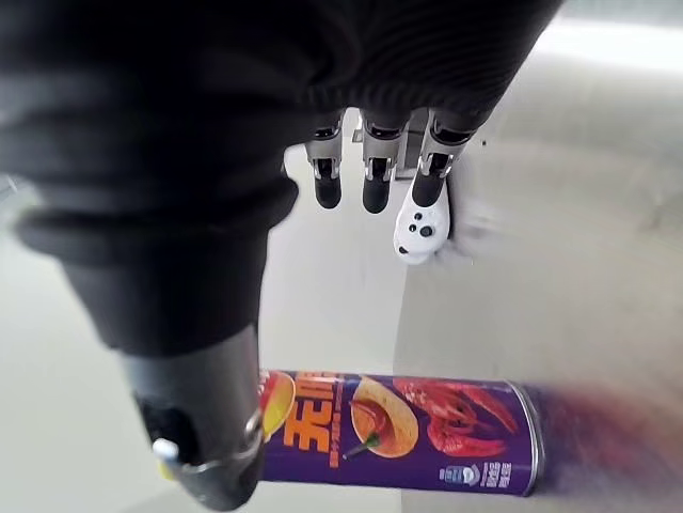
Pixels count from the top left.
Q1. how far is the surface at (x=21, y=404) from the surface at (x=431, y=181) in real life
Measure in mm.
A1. 932

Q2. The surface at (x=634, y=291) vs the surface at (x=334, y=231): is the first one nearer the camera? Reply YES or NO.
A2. YES

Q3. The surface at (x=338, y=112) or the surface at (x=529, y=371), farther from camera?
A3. surface at (x=529, y=371)

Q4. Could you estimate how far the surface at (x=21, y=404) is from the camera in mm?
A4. 672

